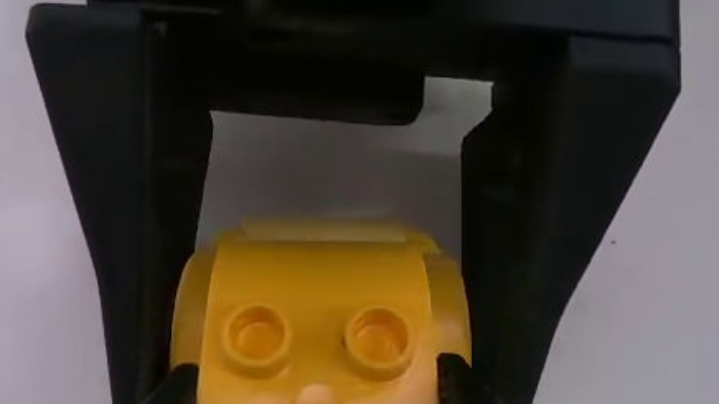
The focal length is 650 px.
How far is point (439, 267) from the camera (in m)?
0.103
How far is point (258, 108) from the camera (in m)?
0.135
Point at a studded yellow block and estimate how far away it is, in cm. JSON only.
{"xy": [317, 325], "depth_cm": 9.0}
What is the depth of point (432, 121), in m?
0.181
